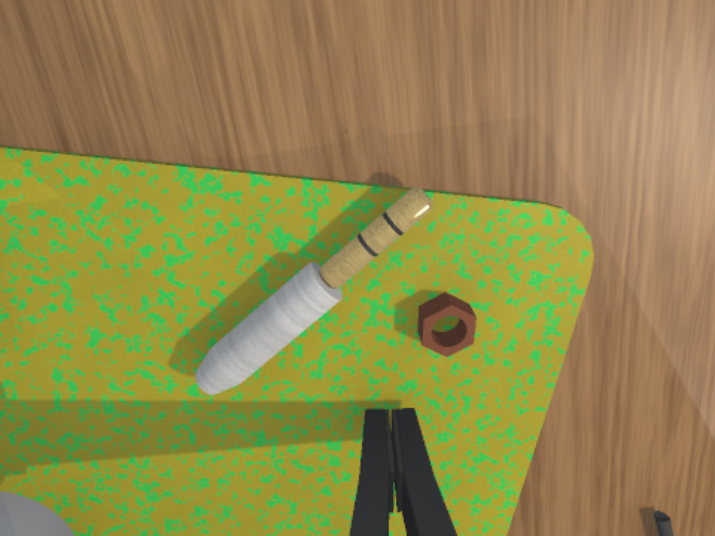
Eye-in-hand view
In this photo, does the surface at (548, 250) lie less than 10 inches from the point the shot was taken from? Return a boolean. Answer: True
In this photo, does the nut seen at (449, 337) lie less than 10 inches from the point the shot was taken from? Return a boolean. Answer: True
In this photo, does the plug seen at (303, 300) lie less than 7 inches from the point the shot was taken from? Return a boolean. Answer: True
